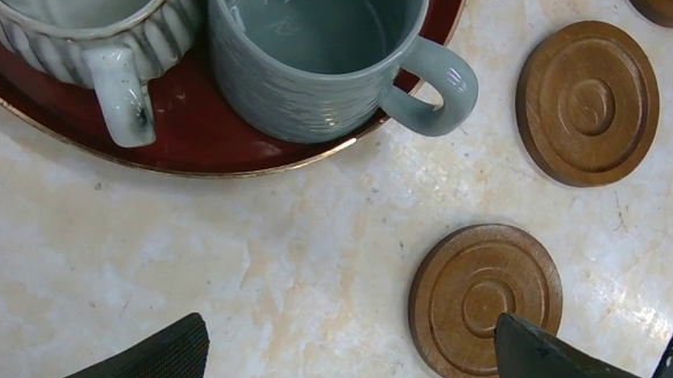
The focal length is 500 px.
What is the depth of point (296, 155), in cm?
27.7
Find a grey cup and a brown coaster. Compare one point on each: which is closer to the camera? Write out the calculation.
Grey cup: pixel (312, 44), depth ≈ 28.2 cm
Brown coaster: pixel (588, 84), depth ≈ 33.6 cm
Compare the depths: 28.2 < 33.6
Closer: grey cup
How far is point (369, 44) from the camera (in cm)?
28.3
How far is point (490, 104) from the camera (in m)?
0.325
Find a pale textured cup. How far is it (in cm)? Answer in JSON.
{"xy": [103, 37], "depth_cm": 19.1}
